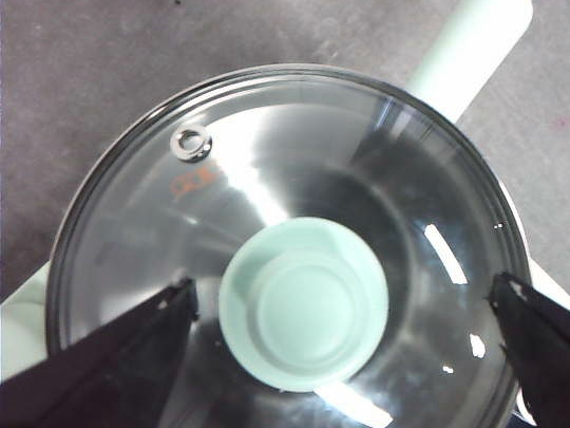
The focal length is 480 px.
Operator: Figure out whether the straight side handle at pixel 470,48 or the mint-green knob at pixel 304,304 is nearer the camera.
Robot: mint-green knob
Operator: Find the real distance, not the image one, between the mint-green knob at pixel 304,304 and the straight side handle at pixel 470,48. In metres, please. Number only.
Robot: 0.136
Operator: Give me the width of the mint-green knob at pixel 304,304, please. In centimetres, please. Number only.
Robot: 5.0
